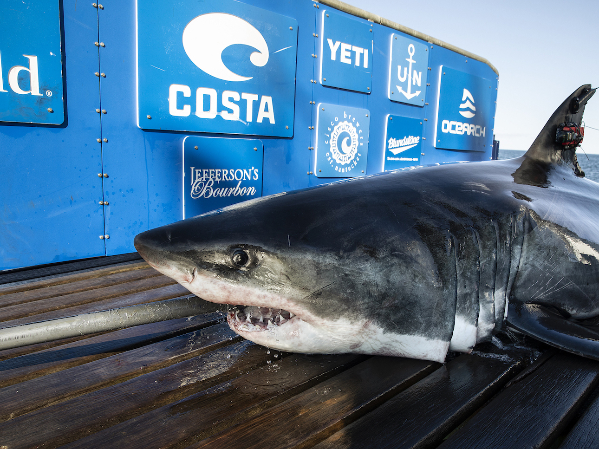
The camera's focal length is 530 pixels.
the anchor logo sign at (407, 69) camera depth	368 centimetres
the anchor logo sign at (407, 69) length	47 centimetres
